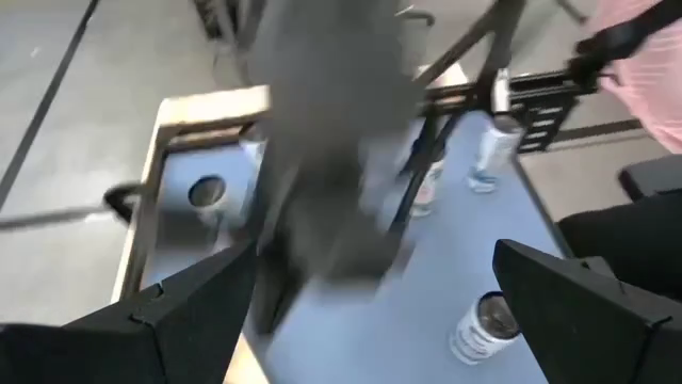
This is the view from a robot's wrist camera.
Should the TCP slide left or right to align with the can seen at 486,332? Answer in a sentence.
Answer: The side of the gripper that the can seen at 486,332 is on is the right.
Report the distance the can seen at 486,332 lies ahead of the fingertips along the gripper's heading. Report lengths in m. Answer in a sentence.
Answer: Moving straight along its axis, the tool tip reaches the level of the can seen at 486,332 after 0.216 meters.
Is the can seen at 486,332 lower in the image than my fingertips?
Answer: Yes.
